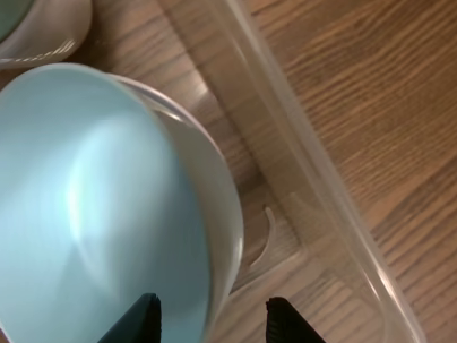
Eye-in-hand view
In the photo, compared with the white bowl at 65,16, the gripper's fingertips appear lower.
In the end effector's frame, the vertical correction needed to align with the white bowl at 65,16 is 7 cm up.
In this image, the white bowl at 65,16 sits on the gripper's left.
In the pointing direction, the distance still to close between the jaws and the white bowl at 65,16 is 10 cm.
